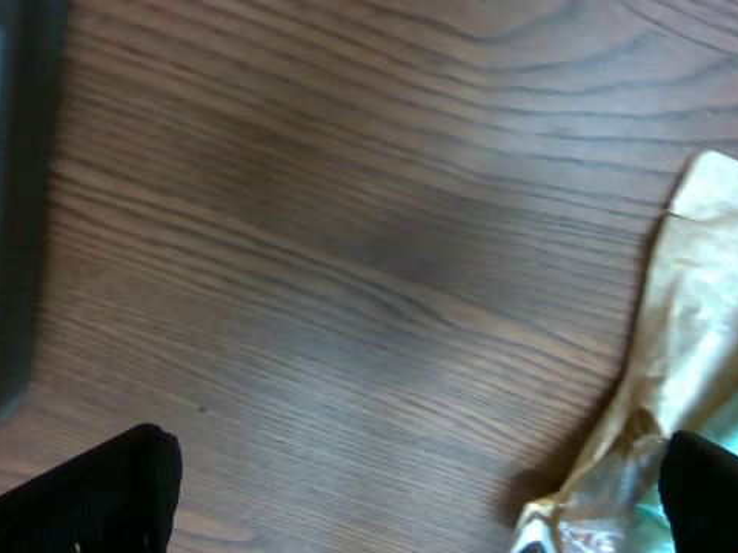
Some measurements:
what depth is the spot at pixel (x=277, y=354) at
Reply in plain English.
About 23 centimeters from the camera.
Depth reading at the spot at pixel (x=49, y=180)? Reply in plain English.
22 centimeters, roughly.
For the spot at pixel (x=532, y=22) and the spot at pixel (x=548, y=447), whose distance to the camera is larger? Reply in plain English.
The spot at pixel (x=548, y=447) is further.
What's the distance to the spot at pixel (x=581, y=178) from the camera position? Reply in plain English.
19 centimeters, roughly.
